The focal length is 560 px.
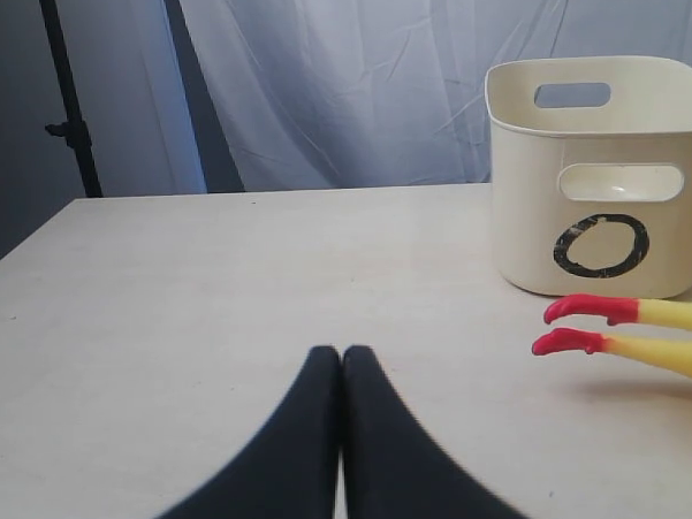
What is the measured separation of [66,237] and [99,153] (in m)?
0.53

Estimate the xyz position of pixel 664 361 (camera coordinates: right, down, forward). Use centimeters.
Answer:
(19.8, 6.3, 36.2)

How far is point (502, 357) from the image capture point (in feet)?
1.36

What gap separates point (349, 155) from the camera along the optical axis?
2.925ft

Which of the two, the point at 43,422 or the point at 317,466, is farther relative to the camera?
the point at 43,422

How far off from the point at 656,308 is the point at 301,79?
0.64m

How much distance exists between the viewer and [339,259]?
553 mm

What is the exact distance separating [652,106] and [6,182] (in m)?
1.10

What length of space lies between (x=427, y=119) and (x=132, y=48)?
1.839 feet

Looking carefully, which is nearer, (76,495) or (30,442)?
(76,495)

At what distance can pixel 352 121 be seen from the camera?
33.35 inches

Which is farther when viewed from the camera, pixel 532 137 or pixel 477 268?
pixel 477 268

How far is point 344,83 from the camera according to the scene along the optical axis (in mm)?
818

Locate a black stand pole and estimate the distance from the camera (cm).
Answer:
[68,100], 76.8 cm

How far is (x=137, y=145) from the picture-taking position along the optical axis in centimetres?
110.2

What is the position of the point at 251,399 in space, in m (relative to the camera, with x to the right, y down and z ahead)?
(-0.066, 0.097, 0.399)

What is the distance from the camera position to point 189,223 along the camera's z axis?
64.9 cm

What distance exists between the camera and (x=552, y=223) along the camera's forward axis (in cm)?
43.0
